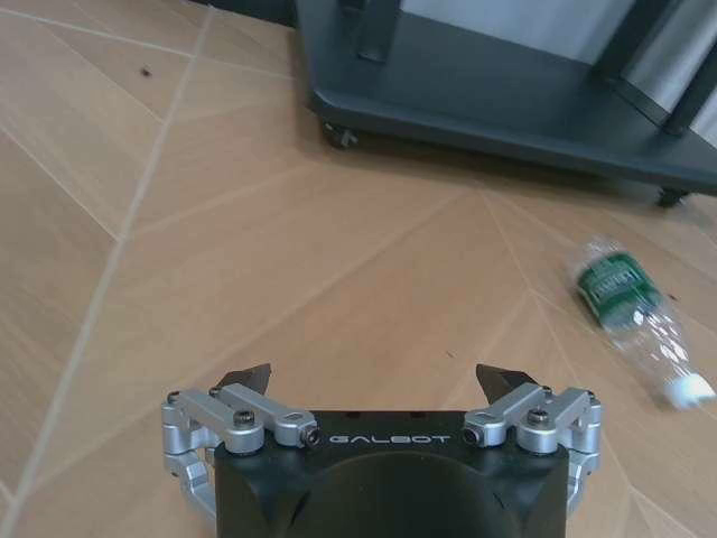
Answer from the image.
(1) The spot at [82, 270] — depth?
A) 20 cm
B) 13 cm
C) 33 cm
Solution: C
(2) The spot at [52, 155] is how far from the camera?
A) 14 cm
B) 24 cm
C) 9 cm
D) 40 cm
Solution: D
(3) Distance of the spot at [52, 155] relative to the spot at [214, 317]?
A) 24 cm
B) 12 cm
Solution: A
(4) how far is it the spot at [673, 351] to the spot at [232, 280]
A) 41 cm
B) 7 cm
C) 12 cm
D) 22 cm
Solution: A
(5) Which one's nearer, the spot at [214, 317] or the spot at [131, 77]?
A) the spot at [131, 77]
B) the spot at [214, 317]
Solution: B
(6) Is it the case that the spot at [139, 83] lies farther from the camera than the spot at [673, 351]?
A) No
B) Yes
Solution: B
